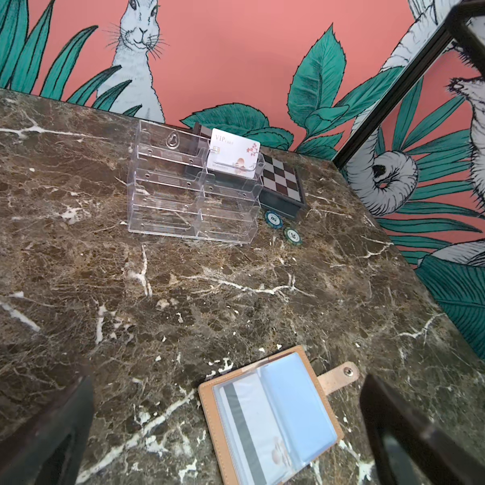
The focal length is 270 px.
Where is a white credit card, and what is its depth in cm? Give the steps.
Position in the image: (233, 157)
Opposite edges: (209, 148), (258, 159)
Span in the image = sqrt((258 - 209)^2 + (159 - 148)^2) = 50 px
Physical span: about 8.3 cm
Distance = focal length * physical span / span in the image = 270 * 8.3 / 50 = 44.8 cm
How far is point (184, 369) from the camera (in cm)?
29.5
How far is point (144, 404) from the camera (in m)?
0.260
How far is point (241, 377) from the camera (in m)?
0.309
